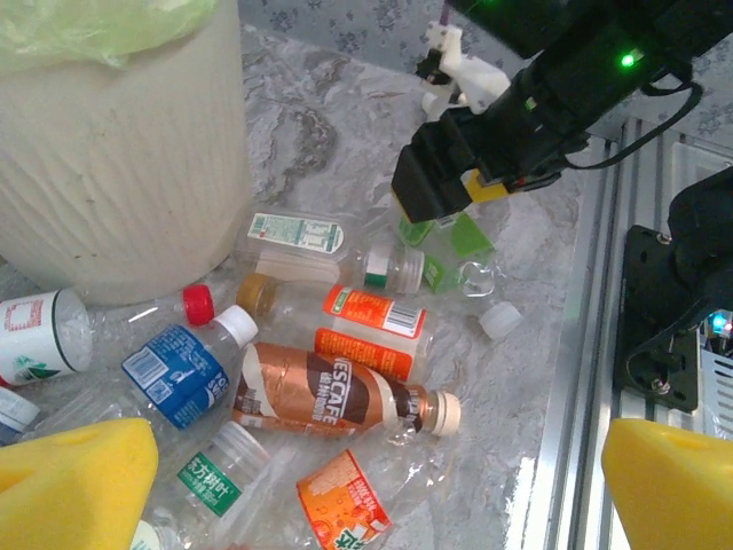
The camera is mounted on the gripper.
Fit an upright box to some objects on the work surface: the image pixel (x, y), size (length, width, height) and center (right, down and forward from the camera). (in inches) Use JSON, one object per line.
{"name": "clear bottle blue label", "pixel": [182, 379], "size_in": [2.2, 1.8, 2.4], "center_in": [-5.1, 3.1, 12.7]}
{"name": "brown Nescafe bottle", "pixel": [281, 387], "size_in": [6.2, 2.0, 2.5], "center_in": [-0.4, 3.8, 12.8]}

